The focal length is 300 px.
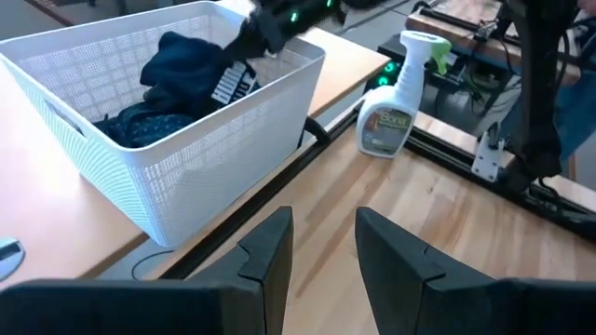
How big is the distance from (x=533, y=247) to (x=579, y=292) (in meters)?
0.662

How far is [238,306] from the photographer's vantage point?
4.0 centimetres

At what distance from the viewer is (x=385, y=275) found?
79mm

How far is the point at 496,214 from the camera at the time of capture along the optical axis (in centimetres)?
59.7

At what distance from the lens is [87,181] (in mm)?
512

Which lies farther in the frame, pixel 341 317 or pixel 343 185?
pixel 343 185

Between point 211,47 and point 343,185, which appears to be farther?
point 343,185

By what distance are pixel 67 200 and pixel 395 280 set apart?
0.571m

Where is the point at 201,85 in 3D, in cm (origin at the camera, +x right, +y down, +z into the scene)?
(-14.7, -12.7, 44.7)

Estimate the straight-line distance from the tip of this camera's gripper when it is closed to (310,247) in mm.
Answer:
394

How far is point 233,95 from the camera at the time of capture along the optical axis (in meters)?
0.454

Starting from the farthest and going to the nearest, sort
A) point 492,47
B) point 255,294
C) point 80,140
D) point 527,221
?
point 492,47 > point 527,221 > point 80,140 > point 255,294

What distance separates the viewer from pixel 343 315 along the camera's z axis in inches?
16.45

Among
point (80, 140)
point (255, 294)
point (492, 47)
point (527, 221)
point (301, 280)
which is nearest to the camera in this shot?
point (255, 294)

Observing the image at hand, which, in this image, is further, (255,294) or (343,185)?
(343,185)

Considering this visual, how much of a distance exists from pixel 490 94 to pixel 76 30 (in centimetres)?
259.7

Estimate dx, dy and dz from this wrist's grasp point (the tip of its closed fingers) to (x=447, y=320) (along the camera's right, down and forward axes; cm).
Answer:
(1.6, 0.8, -5.7)

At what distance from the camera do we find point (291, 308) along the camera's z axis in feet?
1.364

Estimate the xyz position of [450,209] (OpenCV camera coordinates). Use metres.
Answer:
(0.295, 0.078, 0.590)

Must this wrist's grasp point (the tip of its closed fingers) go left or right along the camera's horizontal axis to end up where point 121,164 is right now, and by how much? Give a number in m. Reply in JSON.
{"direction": "left", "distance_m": 0.194}

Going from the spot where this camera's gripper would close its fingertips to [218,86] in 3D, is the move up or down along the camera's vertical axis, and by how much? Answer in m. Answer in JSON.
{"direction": "up", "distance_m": 0.145}

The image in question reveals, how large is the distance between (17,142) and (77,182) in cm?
16.7

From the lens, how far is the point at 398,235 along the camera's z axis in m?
0.081

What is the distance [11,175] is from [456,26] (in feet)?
5.974

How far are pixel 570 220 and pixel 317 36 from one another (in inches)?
36.58

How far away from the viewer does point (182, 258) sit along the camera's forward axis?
1.436 feet

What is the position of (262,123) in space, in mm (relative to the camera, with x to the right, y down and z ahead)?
(-56, -70, 447)
